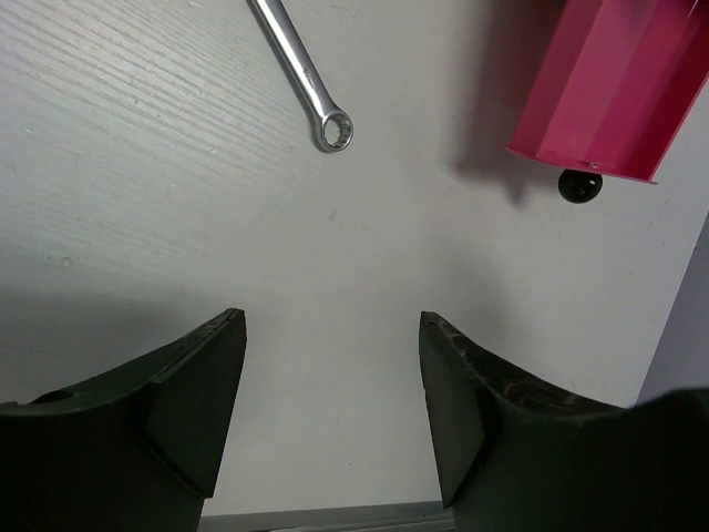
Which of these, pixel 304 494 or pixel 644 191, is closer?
pixel 304 494

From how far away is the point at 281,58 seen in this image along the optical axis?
0.754 ft

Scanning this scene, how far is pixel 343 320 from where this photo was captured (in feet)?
0.97

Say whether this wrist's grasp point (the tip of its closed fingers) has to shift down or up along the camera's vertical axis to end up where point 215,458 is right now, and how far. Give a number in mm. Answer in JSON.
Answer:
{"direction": "down", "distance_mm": 35}

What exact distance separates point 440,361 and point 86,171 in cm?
17.4

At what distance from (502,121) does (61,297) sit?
31.9 centimetres

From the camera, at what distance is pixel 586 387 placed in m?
0.55

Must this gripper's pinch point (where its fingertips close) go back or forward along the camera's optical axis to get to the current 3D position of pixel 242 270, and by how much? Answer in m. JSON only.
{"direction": "forward", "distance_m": 0.095}

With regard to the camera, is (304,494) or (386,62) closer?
(386,62)

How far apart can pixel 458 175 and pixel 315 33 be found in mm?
147

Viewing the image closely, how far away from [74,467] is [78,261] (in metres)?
0.17

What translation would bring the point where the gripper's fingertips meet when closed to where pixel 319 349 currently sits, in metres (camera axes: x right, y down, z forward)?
(-0.012, 0.036, 0.139)

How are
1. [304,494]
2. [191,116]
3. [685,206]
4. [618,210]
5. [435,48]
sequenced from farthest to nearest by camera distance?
[685,206]
[618,210]
[304,494]
[435,48]
[191,116]

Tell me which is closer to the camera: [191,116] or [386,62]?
[191,116]

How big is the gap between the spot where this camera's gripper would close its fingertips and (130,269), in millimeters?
119

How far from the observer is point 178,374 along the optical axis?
9.2cm

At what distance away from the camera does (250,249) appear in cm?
24.5

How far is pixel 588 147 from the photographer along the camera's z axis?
0.35 meters

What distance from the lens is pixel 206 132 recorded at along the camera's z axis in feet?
0.71

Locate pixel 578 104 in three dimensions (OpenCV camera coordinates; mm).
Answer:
(173, -123, 320)

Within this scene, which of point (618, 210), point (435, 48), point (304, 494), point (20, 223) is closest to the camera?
point (20, 223)

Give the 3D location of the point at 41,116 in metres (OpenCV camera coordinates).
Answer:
(-0.126, -0.063, 0.178)

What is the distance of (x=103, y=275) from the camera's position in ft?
0.67

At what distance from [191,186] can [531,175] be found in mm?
293

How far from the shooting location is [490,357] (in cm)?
10.0

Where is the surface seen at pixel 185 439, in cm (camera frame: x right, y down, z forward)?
(-3.6, 3.8, 9.7)

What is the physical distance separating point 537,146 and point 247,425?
25.4cm
